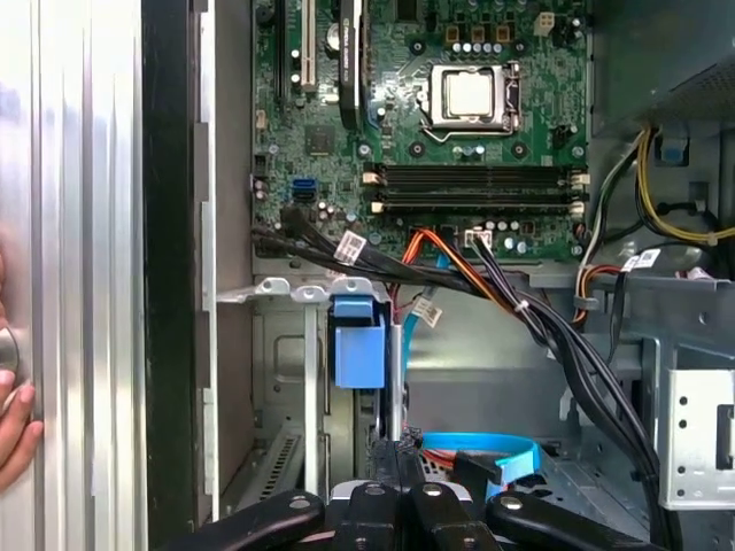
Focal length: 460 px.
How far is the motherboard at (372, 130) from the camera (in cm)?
33.7
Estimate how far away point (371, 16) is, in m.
0.329
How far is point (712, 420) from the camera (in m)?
0.191
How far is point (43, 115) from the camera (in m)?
0.350
